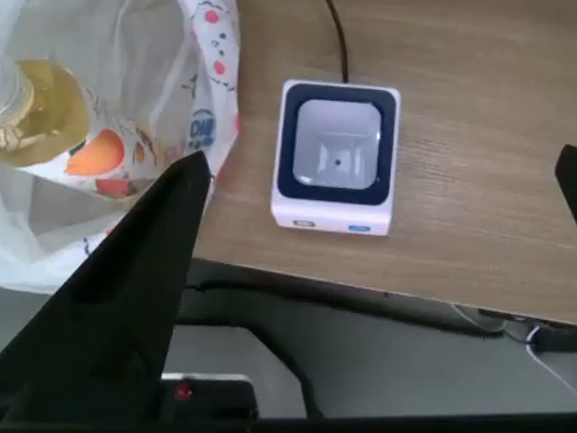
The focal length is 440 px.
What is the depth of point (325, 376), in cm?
105.4
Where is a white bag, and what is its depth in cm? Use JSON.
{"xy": [116, 8], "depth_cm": 42.9}
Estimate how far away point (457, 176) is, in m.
0.413
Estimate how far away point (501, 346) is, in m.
1.077
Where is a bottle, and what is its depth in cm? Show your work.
Position in the image: (45, 128)
Edge pixels: (10, 165), (77, 81)
Size in pixels = sqrt((77 - 10)^2 + (165 - 81)^2) = 107 px
True size ≈ 6.6 cm
Depth = focal length * true size / size in pixels = 440 * 6.6 / 107 = 27.1 cm
